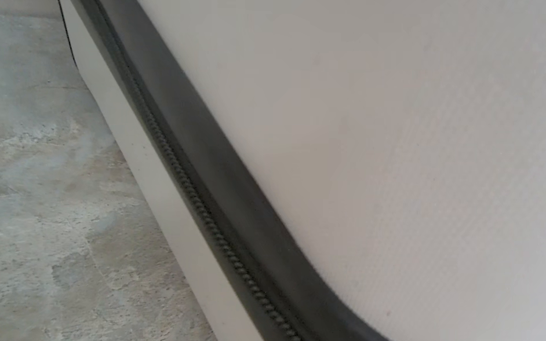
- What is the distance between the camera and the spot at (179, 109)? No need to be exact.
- That's 10 cm.
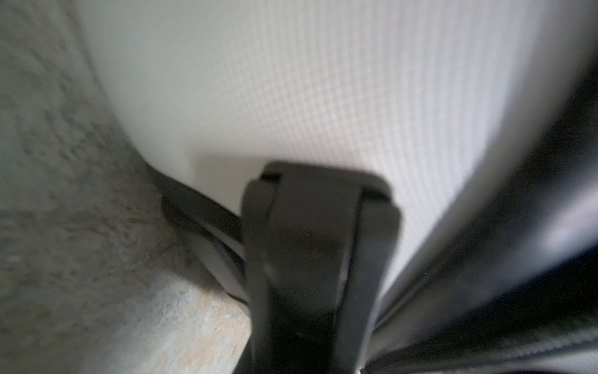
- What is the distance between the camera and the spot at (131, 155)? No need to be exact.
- That's 7 cm.
